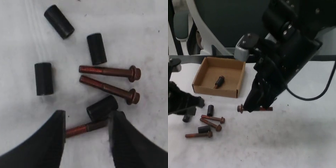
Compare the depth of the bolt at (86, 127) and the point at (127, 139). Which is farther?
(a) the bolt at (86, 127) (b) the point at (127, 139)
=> a
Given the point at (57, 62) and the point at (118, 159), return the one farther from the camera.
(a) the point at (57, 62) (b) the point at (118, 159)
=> a
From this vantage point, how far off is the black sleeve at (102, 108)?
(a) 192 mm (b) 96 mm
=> a
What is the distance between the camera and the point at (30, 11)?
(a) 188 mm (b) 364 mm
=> a
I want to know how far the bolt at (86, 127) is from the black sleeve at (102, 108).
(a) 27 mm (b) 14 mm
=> a
